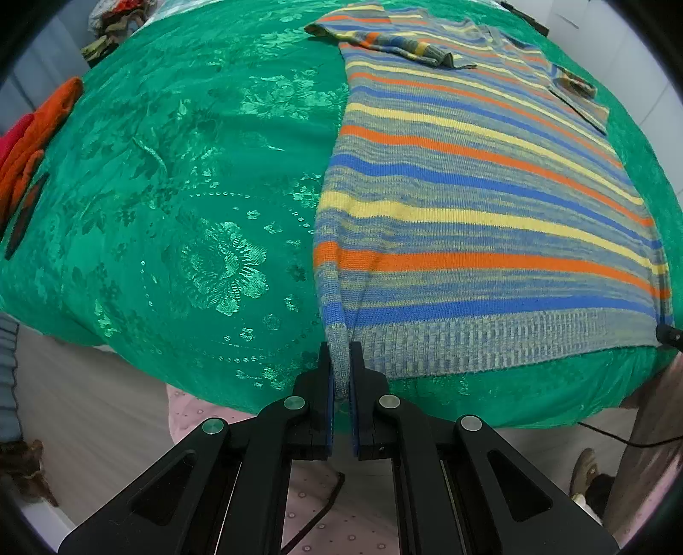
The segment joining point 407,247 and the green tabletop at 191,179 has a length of 14 centimetres.
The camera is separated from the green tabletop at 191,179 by 14 centimetres.
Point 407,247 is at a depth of 12 centimetres.
